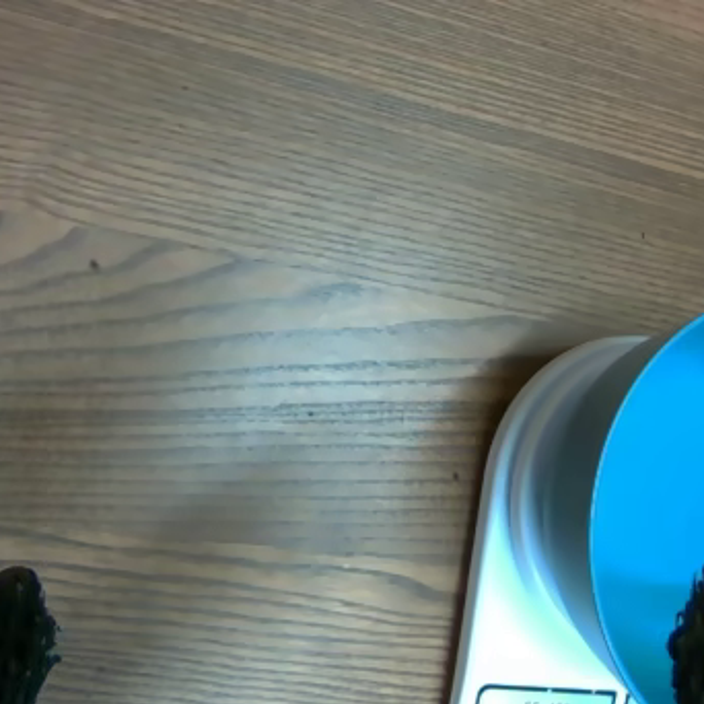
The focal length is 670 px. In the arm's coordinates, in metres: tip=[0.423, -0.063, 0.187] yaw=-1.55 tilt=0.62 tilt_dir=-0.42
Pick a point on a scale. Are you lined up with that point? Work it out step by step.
Scale: at (519, 620)
Going straight down, the gripper lands at: (241, 494)
Gap right in the image ≈ 0.116 m
Gap up in the image ≈ -0.053 m
Image right, in the arm's axes = (cos(yaw), sin(yaw)) = (cos(-1.55), sin(-1.55)) = (0.021, -1.000)
Image up, in the arm's axes = (-sin(yaw), cos(yaw)) = (1.000, 0.021)
Move = gap right · image right + gap up · image up = 0.116 · (0.021, -1.000) + (-0.053) · (1.000, 0.021) = (-0.051, -0.117) m
Target = tip + move = (0.423, -0.063) + (-0.051, -0.117) = (0.372, -0.180) m
Length of the move = √((-0.051)² + (-0.117)²) = 0.128 m
Lined up (within 0.02 m)? 0.128 ≥ 0.02, so no
